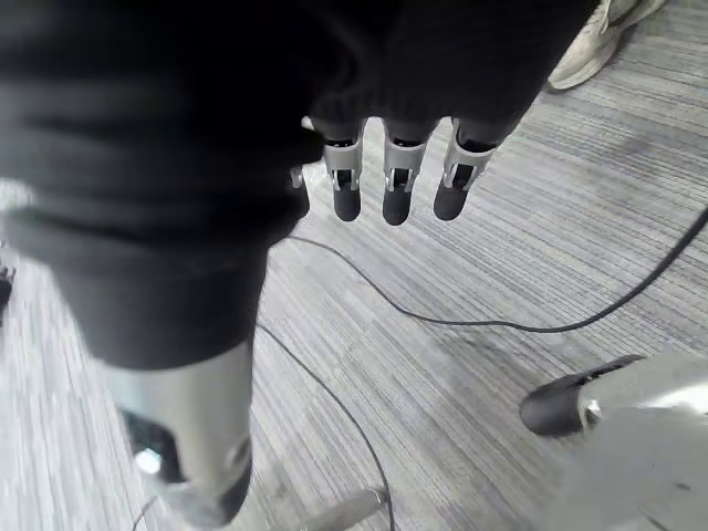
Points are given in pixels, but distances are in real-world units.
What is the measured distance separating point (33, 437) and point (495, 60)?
5.971 ft

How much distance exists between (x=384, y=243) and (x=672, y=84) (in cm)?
52.9

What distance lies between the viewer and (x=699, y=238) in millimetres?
445

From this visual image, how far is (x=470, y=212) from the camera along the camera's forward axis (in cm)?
63.7

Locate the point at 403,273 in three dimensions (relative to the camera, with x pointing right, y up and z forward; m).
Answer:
(0.120, 0.008, 0.689)

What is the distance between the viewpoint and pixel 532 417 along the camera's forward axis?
16.08 inches

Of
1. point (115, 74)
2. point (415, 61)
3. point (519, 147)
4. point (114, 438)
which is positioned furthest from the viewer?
point (114, 438)

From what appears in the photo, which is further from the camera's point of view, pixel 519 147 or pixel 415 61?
pixel 519 147

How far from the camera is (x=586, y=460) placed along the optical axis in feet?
0.69

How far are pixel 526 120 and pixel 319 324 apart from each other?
1.930ft

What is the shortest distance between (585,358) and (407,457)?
1.085 feet

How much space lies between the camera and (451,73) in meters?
0.07

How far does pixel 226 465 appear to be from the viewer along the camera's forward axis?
0.08m

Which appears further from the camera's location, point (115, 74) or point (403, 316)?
point (403, 316)

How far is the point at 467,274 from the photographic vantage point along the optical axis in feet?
2.01

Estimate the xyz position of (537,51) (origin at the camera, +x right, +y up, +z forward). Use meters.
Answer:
(0.038, 0.045, 0.066)

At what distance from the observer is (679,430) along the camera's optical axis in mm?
154

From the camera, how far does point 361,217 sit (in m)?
0.79

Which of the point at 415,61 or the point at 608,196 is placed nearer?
the point at 415,61

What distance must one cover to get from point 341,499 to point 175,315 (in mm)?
720

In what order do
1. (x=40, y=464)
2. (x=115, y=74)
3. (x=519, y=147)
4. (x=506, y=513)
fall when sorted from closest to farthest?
(x=115, y=74)
(x=506, y=513)
(x=519, y=147)
(x=40, y=464)

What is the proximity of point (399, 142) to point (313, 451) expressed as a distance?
712 millimetres

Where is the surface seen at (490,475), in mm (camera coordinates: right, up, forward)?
(225, -307, 516)
